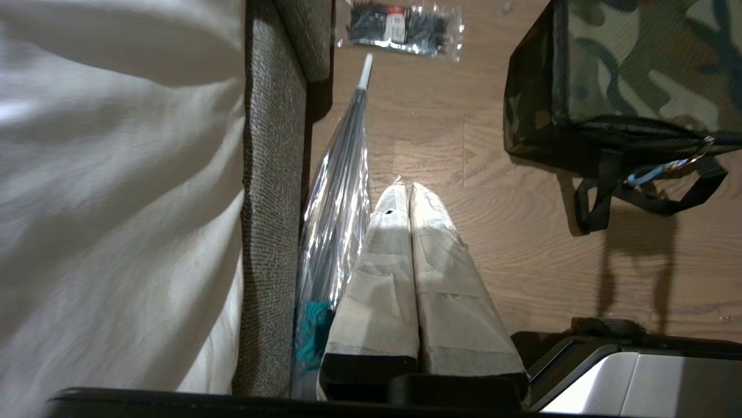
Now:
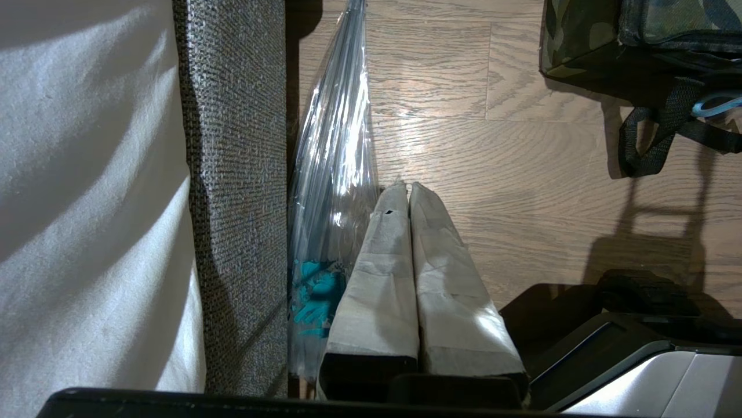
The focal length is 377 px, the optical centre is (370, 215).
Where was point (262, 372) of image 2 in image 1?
[271, 383]
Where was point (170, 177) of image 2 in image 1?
[234, 186]
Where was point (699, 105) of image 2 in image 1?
[632, 176]
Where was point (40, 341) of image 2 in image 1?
[170, 250]
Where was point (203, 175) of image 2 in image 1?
[250, 193]
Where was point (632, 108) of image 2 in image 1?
[581, 178]
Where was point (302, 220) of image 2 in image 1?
[308, 266]
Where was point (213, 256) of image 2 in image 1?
[250, 255]
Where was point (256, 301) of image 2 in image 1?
[272, 312]
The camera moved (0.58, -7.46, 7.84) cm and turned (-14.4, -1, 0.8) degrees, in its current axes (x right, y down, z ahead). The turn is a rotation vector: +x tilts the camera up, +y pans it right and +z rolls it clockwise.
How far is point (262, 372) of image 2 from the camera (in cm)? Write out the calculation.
In image 1: (271, 383)
Lens distortion: small
Without the rotation = (271, 383) rotated by (14.4, 1, -0.8) degrees = (287, 280)
Disparity in y = 280 - 372 = -92 px
Pixels from centre = 280 - 215 = 65 px
Depth = (focal length · move down - pixels from centre · move ahead) / disparity = (377 · (-7.46) - 65 · 7.84) / (-92) = (-2812.42 - 509.6) / (-92) = -3322.02 / (-92) = 36.1 cm
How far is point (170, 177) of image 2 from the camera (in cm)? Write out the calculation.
In image 1: (234, 186)
Lens distortion: small
Without the rotation = (234, 186) rotated by (14.4, 1, -0.8) degrees = (233, 89)
Disparity in y = 89 - 177 = -88 px
Pixels from centre = 89 - 215 = -126 px
Depth = (focal length · move down - pixels from centre · move ahead) / disparity = (377 · (-7.46) - (-126) · 7.84) / (-88) = (-2812.42 - (-987.84)) / (-88) = -1824.58 / (-88) = 20.7 cm
